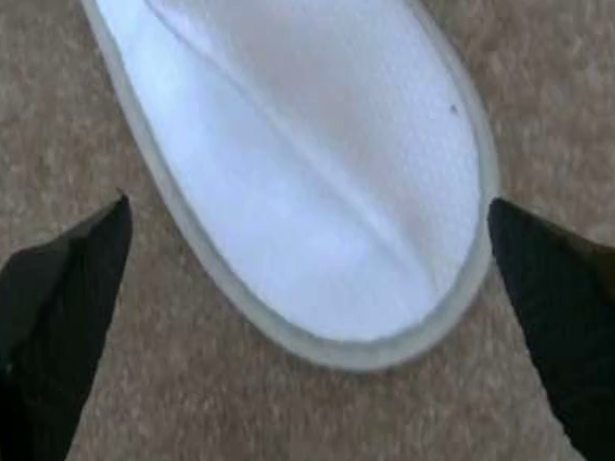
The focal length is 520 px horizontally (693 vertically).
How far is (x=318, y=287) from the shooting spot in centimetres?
21.0

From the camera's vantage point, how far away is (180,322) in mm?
210

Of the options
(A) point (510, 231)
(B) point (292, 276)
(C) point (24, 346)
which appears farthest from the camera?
(B) point (292, 276)

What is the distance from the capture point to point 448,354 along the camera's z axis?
0.706 ft

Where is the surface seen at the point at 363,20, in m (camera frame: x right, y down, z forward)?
(0.023, -0.066, 0.217)

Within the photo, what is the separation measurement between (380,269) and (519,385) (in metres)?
0.067

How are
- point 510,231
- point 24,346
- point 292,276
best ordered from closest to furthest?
1. point 24,346
2. point 510,231
3. point 292,276

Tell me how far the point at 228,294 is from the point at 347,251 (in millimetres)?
51

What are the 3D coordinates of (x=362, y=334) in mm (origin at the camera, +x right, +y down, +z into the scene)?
(22, 31, 209)

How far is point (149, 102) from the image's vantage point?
0.213 meters

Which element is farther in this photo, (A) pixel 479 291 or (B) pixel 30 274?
(A) pixel 479 291

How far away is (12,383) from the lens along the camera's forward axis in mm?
76

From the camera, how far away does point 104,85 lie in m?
0.222

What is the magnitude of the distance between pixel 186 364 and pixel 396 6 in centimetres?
14.3

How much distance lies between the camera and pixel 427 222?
0.212 metres

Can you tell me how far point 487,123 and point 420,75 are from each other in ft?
0.108

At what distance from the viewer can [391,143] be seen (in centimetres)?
21.3

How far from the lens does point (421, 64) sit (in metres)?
0.218

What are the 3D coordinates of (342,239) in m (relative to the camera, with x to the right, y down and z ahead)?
(0.014, 0.003, 0.211)

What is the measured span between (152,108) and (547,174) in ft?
0.558

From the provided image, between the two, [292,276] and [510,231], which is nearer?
[510,231]

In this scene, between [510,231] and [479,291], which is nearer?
[510,231]

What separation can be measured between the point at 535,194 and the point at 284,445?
0.132 metres
